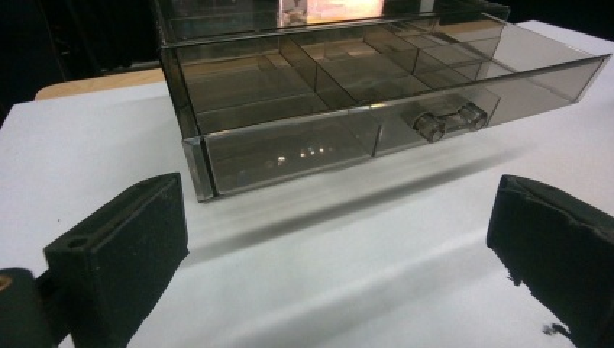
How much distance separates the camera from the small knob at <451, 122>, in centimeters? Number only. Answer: 14.3
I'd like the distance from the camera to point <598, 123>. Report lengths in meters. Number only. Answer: 0.305
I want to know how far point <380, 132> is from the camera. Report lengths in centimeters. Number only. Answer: 14.0
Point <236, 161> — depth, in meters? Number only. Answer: 0.120
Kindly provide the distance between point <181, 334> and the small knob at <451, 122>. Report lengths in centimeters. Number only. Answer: 16.2
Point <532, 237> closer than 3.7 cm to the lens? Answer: No
